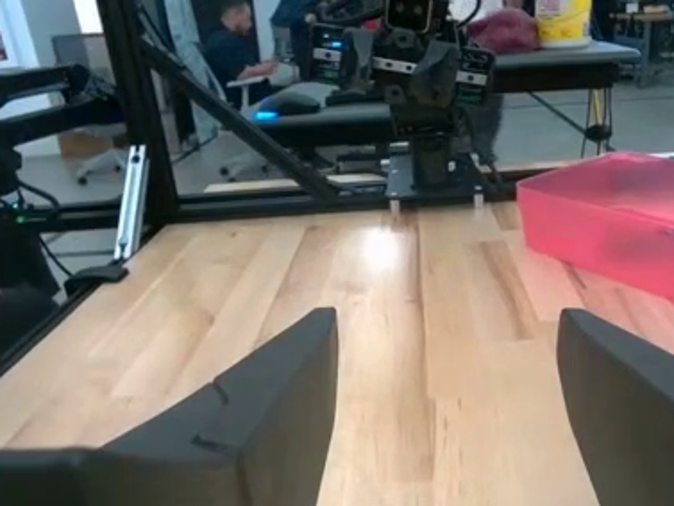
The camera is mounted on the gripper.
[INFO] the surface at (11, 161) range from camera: 83cm
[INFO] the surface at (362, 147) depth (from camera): 111cm
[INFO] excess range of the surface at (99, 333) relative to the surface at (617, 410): 45cm
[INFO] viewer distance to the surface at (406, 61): 55cm
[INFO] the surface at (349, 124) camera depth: 107cm
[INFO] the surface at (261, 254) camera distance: 66cm
